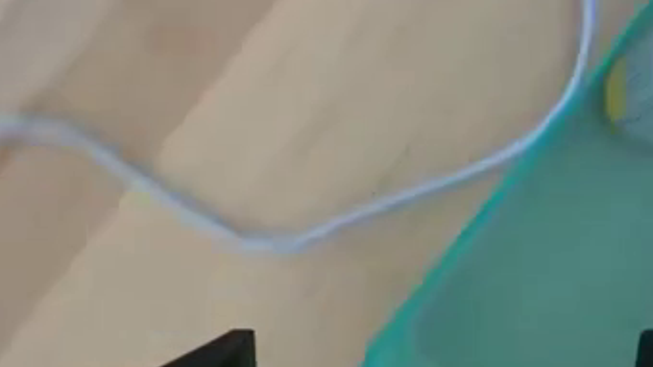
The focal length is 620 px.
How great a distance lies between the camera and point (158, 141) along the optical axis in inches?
9.70

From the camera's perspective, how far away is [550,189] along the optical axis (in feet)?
0.727

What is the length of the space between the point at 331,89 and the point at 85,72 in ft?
0.316

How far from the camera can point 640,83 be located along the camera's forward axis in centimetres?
18.6

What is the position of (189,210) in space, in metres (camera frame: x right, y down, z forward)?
(-0.052, 0.011, 0.242)

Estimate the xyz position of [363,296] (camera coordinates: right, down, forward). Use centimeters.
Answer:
(1.4, 4.3, 23.0)

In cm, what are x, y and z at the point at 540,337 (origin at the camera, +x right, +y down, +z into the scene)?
(7.9, 5.6, 21.9)

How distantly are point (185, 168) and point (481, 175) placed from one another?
4.39 inches

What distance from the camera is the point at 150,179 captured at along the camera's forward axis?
24.5cm

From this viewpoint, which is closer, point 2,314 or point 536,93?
point 536,93

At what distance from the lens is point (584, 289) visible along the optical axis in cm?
21.7

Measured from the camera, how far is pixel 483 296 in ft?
0.731

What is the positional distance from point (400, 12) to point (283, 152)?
0.220ft

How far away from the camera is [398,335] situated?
227mm

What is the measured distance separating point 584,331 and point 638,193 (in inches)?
2.11

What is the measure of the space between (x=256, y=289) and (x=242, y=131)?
6.0 cm

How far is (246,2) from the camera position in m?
0.244

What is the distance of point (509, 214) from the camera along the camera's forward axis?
0.733ft

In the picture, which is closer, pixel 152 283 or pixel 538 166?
pixel 538 166

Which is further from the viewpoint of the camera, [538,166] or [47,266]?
[47,266]

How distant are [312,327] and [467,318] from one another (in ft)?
0.192
